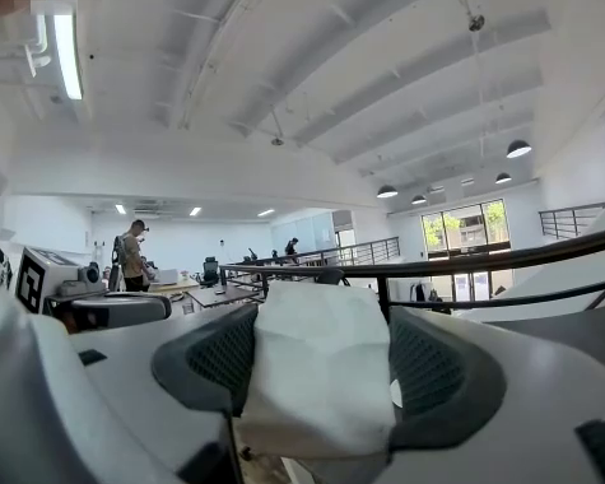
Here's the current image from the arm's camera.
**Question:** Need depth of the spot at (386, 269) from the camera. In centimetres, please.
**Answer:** Roughly 103.5 centimetres.

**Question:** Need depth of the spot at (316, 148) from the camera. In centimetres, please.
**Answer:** Roughly 487.2 centimetres.

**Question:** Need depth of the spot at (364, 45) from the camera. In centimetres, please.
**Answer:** Roughly 178.9 centimetres.

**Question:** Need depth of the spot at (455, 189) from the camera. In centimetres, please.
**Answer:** Roughly 510.3 centimetres.

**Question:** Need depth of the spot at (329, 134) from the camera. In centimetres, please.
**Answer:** Roughly 421.6 centimetres.

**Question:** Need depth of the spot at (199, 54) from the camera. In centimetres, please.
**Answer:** Roughly 150.8 centimetres.

